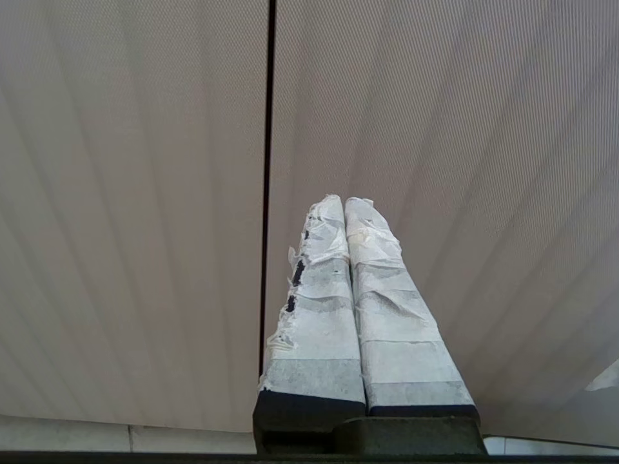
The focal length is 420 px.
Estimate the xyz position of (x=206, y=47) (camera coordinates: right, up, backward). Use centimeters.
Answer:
(-9.4, 16.8, -38.3)

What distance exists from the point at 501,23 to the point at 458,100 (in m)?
0.07

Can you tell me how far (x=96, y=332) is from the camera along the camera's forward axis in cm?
61.9

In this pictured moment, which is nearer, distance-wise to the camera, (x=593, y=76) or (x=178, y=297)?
(x=593, y=76)

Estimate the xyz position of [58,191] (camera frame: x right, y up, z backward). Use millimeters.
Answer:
(-287, 46, -476)

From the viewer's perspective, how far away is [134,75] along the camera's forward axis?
1.304ft

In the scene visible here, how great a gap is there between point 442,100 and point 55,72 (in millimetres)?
373

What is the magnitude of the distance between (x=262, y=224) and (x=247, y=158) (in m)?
0.09

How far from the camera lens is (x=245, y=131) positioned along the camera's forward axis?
43.1 cm

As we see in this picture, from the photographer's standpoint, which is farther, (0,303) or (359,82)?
(0,303)

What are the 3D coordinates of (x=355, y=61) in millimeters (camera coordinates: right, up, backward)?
(43, 159, -392)

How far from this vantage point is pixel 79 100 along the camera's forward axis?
0.41 m

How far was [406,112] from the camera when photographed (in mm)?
421

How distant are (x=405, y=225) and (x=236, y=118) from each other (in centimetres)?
22.7

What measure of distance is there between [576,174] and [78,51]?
52.2cm

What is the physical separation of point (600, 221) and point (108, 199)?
0.57 m

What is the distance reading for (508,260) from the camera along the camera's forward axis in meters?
0.53

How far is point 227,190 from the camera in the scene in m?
0.47

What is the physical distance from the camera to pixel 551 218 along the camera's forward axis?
0.49 m

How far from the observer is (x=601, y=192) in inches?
18.38

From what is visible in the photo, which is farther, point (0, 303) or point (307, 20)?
point (0, 303)
